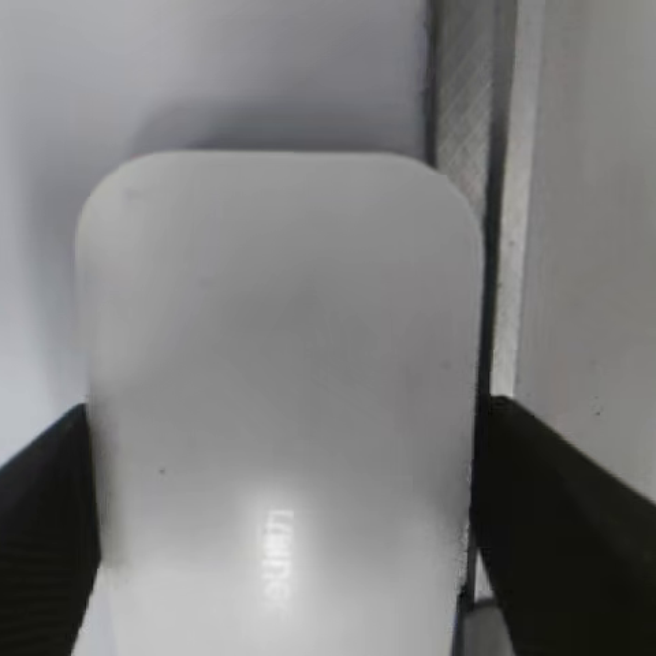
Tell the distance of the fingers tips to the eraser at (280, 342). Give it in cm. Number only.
2.8
